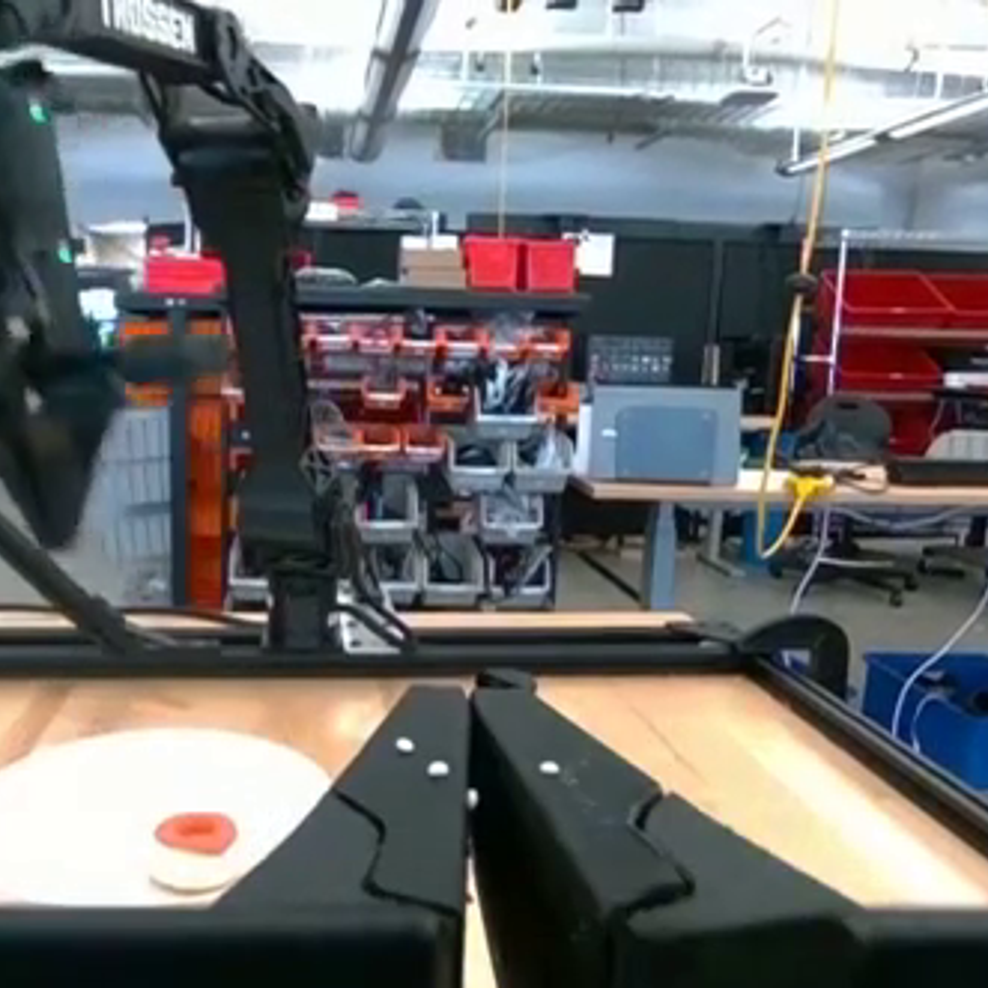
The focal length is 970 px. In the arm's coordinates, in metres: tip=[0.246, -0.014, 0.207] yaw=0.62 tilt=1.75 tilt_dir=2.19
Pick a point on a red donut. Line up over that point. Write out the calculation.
Red donut: pixel (192, 843)
Where the gripper would land: below the picture
Error right in the picture: about -0.095 m
Error up in the picture: about 0.337 m
Picture right, in the arm's axes = (cos(yaw), sin(yaw)) = (cos(0.62), sin(0.62)) = (0.814, 0.581)
Picture up, in the arm's axes = (-sin(yaw), cos(yaw)) = (-0.581, 0.814)
Move = error right * picture right + error up * picture up = -0.095 * (0.814, 0.581) + 0.337 * (-0.581, 0.814) = (-0.273, 0.219) m
Goal = tip + move = (0.246, -0.014) + (-0.273, 0.219) = (-0.027, 0.205) m
Distance to move = sqrt((-0.273)^2 + 0.219^2) = 0.350 m
Lined up before the move (within 0.02 m)? 0.350 >= 0.02, so no
